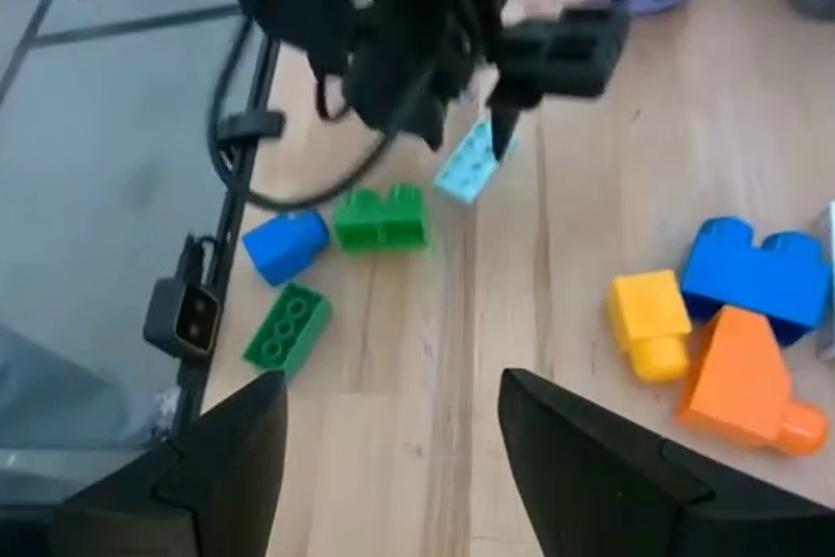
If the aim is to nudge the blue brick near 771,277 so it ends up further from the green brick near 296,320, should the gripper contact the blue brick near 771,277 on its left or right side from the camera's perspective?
left

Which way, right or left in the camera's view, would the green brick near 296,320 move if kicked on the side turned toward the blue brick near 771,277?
left

